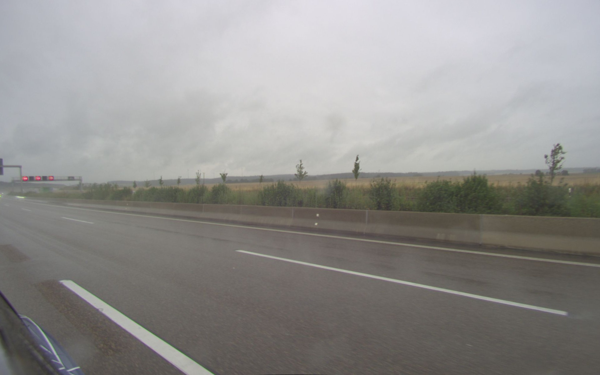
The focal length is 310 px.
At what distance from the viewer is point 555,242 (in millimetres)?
7461

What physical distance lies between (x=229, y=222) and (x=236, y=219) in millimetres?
459

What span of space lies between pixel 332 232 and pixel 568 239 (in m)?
6.66

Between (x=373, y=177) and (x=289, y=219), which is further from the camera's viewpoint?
(x=289, y=219)

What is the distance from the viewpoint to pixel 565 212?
7.62 m

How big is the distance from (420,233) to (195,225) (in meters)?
9.54

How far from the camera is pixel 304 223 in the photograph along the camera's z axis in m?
12.6

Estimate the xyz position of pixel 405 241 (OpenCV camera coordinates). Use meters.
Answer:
(3.47, 1.67, 9.80)

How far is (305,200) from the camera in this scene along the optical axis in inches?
539

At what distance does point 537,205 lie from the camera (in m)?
8.23

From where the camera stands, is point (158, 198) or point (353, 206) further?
point (158, 198)

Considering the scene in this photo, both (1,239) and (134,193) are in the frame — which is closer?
(1,239)

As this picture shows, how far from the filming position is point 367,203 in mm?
11354

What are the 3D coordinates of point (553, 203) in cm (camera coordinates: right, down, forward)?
(663, 43, 799)

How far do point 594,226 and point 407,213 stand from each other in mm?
4311

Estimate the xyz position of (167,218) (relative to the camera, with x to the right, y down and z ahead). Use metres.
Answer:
(-7.43, 1.84, 18.10)

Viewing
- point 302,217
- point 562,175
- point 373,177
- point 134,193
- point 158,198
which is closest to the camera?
point 562,175

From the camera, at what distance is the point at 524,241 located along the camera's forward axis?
7842 mm

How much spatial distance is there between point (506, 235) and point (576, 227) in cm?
141

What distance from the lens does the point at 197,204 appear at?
18.3 meters

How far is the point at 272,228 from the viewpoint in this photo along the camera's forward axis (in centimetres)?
1367

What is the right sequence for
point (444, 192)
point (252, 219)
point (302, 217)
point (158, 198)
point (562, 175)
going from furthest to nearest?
1. point (158, 198)
2. point (252, 219)
3. point (302, 217)
4. point (444, 192)
5. point (562, 175)

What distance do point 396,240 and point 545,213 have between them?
12.6 feet
